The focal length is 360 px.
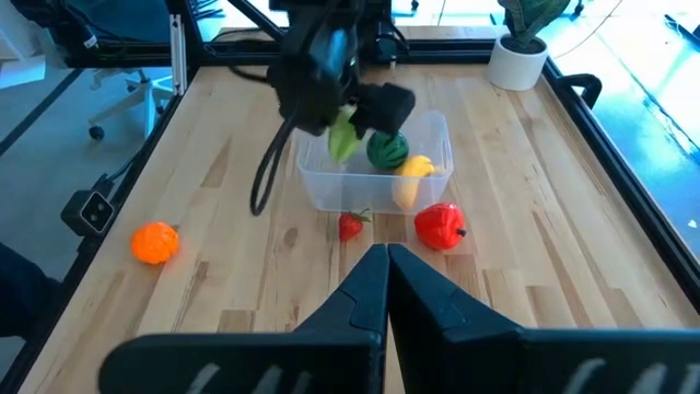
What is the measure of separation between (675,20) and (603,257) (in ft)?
11.252

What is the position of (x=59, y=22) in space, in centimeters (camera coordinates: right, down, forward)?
(-56.5, -33.5, 67.3)

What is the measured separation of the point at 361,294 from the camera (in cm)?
7.2

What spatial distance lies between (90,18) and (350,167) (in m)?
0.645

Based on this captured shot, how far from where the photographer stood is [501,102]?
2.186 feet

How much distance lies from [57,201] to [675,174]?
112.96 inches

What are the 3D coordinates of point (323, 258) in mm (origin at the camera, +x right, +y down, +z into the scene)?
(-41, 76, 451)

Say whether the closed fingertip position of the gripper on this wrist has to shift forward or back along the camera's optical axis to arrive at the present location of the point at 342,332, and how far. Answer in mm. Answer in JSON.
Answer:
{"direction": "back", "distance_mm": 51}

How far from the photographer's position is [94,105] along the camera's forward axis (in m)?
1.960

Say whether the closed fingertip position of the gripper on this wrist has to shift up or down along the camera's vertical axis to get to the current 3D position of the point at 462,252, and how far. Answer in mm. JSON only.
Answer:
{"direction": "down", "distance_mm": 51}

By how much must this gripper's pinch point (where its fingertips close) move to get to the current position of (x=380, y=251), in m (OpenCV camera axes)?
(-0.004, -0.004, -0.009)

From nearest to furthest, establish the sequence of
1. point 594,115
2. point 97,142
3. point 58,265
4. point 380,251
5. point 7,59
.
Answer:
1. point 380,251
2. point 594,115
3. point 58,265
4. point 97,142
5. point 7,59

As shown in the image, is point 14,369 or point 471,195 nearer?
point 14,369

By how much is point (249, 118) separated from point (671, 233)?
0.650 meters

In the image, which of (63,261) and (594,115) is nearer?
(594,115)

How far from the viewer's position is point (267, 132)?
60.6cm

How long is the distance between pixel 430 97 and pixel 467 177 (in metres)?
0.209

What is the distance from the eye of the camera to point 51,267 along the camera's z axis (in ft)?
4.350

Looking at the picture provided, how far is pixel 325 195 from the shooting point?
0.472 m

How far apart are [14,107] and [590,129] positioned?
2.661 metres

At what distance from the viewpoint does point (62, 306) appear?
0.399 m

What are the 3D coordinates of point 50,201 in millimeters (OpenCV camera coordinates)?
(-1323, 15, 1530)

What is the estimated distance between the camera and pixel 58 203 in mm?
1526

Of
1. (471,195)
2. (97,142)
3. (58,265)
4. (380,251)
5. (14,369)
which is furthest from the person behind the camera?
(97,142)

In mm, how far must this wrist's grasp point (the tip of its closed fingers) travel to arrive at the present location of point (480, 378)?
66

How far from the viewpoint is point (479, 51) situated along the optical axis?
2.477 feet

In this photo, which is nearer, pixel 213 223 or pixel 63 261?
pixel 213 223
